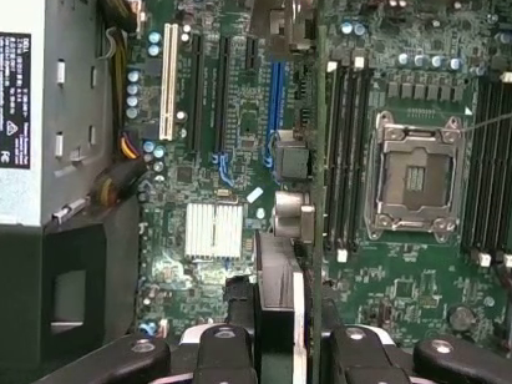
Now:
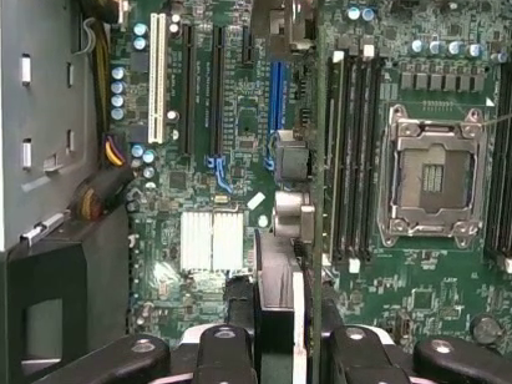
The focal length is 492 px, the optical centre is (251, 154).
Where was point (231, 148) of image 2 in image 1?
[233, 147]
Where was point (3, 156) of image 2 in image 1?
[42, 145]
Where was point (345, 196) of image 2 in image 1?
[336, 192]
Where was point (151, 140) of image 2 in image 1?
[161, 137]
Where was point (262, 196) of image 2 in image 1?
[260, 190]
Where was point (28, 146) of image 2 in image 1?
[59, 138]
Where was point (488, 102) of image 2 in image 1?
[467, 111]
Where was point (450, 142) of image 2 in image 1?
[431, 146]
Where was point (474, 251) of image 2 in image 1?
[451, 246]
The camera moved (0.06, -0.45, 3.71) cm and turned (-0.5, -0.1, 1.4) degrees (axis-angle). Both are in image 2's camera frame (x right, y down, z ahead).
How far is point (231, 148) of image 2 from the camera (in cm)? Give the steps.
In image 1: (233, 147)
Lens distortion: small
Corrected for the turn = (233, 147) rotated by (0.5, 0.1, -1.4) degrees = (234, 143)
Parallax in y = 143 - 148 = -5 px, too small to triangulate
Estimated depth: about 34.5 cm
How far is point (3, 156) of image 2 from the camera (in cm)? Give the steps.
In image 1: (42, 145)
Lens distortion: small
Corrected for the turn = (42, 145) rotated by (0.5, 0.1, -1.4) degrees = (43, 146)
Parallax in x = 43 - 3 = 40 px
Pixels from centre = 43 - 251 = -208 px
Depth = (focal length * move right - pixels from centre * move ahead) / parallax = (492 * 0.06 - (-208) * 3.71) / 40 = (29.52 - (-771.68)) / 40 = 801.2 / 40 = 20.0 cm
